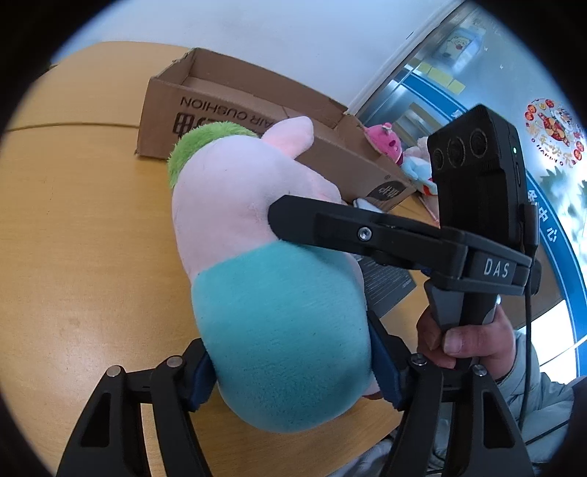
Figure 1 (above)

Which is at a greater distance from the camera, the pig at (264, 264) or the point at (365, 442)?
The point at (365, 442).

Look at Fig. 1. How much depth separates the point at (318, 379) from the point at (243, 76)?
Roughly 0.302 metres.

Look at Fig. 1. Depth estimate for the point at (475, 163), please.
Roughly 0.082 metres.

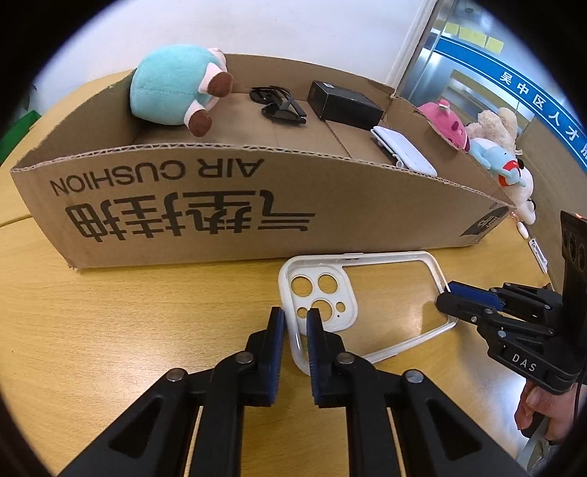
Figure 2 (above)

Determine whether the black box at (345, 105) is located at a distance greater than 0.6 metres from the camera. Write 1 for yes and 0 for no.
0

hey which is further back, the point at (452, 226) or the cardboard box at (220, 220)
The point at (452, 226).

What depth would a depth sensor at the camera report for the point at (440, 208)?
Roughly 0.128 metres.

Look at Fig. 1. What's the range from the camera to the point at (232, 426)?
Roughly 0.117 metres.

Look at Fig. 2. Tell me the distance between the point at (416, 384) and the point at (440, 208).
Roughly 0.116 metres.

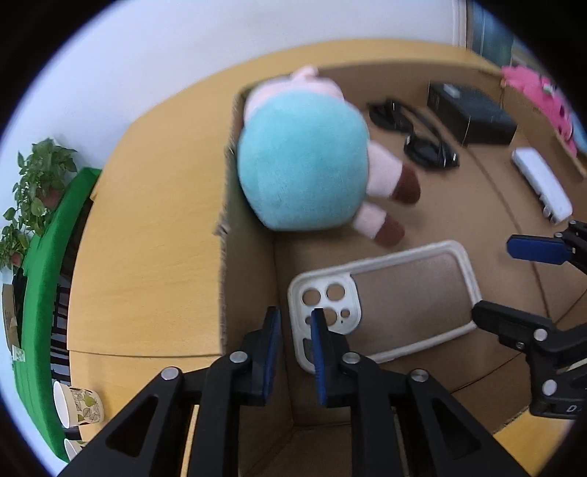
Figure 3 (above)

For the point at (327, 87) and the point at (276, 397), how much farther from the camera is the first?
Roughly 0.028 metres.

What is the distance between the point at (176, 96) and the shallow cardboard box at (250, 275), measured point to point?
Roughly 0.749 metres.

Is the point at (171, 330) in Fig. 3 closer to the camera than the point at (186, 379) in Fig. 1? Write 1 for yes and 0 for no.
0

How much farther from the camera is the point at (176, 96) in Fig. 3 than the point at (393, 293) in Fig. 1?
0.310 metres.

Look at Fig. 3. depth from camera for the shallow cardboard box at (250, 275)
Roughly 0.134 metres.

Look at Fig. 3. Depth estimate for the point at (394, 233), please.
Roughly 0.144 metres.

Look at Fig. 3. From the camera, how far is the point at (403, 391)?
Roughly 0.062 metres.

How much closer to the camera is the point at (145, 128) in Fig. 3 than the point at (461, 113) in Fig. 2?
0.112 metres.

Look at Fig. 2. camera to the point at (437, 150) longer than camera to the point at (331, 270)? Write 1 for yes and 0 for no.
1

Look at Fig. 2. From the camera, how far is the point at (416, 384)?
Roughly 0.060 metres.

